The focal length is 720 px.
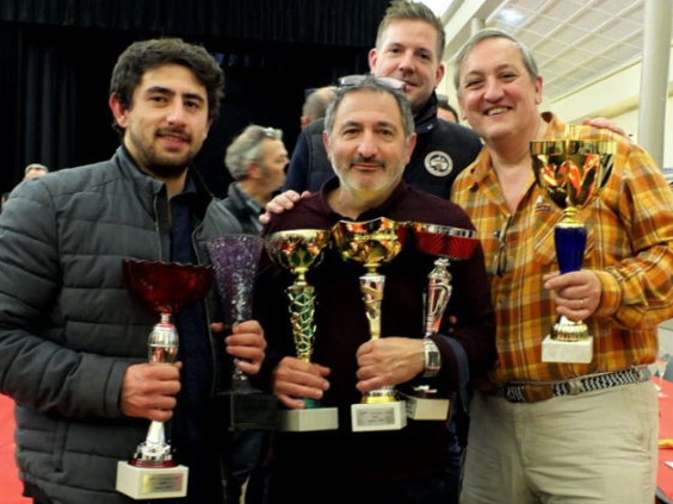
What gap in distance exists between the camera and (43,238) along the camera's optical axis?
5.47ft

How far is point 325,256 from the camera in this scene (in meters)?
1.93

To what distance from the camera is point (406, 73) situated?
2527 mm

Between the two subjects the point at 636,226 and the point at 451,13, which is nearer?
the point at 636,226

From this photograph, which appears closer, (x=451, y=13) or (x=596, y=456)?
(x=596, y=456)

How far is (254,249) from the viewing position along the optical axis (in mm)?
1856

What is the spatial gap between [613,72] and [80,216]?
13.2 metres

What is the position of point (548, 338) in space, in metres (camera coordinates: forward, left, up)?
(1.76, -0.51, -0.21)

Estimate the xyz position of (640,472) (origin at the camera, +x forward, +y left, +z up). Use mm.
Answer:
(1862, -779, -566)

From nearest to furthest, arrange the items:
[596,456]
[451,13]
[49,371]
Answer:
1. [49,371]
2. [596,456]
3. [451,13]

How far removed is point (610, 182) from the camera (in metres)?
1.94

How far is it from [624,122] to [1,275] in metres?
14.0

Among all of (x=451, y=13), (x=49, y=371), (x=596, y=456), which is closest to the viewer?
(x=49, y=371)

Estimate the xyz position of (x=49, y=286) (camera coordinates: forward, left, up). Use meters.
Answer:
(1.67, 0.67, -0.08)

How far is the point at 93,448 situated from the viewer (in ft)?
5.42

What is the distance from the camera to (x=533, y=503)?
6.63 feet

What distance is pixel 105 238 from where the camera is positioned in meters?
1.72

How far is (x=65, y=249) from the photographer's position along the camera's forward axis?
1685mm

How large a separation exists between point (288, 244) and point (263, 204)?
238 cm

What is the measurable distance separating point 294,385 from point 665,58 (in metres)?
6.89

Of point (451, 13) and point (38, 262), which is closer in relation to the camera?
point (38, 262)

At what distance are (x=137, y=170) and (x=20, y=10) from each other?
29.4ft

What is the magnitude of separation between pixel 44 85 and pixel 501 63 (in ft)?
32.9
